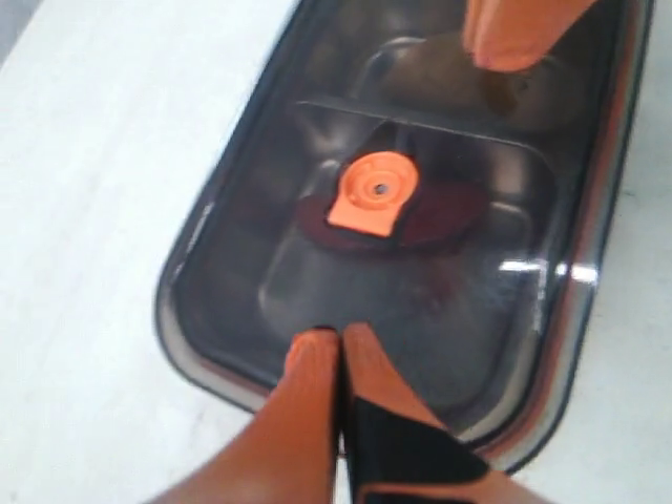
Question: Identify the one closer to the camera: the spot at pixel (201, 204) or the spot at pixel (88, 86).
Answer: The closer one is the spot at pixel (201, 204).

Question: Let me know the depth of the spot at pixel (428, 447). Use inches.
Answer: 2.8 inches or so.

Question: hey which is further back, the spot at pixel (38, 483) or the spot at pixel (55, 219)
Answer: It's the spot at pixel (55, 219).

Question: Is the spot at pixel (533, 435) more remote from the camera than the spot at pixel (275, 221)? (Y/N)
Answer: N.

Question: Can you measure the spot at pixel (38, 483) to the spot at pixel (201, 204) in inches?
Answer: 7.4 inches

